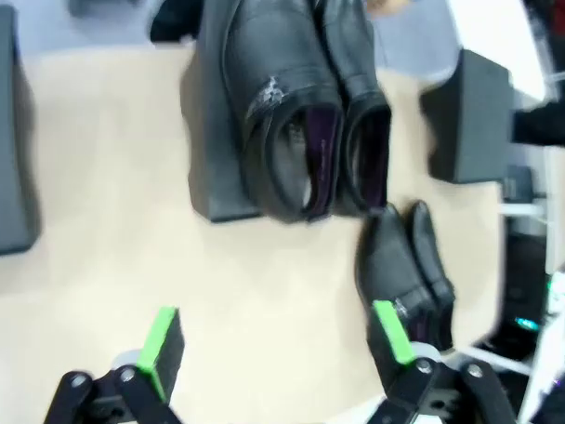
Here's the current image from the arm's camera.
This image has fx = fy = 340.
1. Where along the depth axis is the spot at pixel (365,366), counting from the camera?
52.5 cm
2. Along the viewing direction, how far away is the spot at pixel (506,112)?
57.5 cm
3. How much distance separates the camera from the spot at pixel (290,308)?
45.8 cm
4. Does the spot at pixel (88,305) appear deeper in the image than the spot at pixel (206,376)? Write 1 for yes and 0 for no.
0
